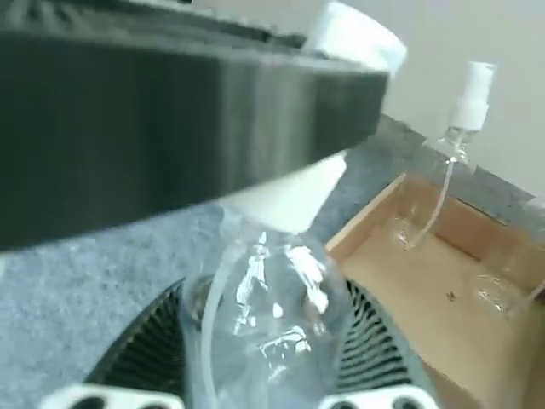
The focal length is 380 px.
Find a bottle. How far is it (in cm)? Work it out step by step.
Pixel: (439, 165)
Edge pixels: (399, 241), (490, 86)
Span in the image = √((490 - 399)² + (241 - 86)²) = 180 px
Physical span ≈ 14.0 cm
Distance from the camera = focal length · physical span / span in the image = 380 · 14.0 / 180 = 29.6 cm
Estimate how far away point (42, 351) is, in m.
0.21
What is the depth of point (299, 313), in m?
0.09
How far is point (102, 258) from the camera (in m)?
0.27
